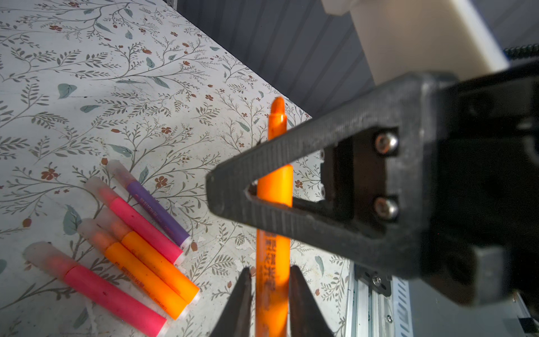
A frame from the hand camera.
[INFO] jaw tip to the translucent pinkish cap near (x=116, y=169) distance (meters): 0.236
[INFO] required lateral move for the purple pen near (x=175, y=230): left
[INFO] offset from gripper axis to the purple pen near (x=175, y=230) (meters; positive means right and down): (-0.108, +0.071)
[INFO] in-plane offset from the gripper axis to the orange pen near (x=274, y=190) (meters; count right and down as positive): (+0.003, -0.043)
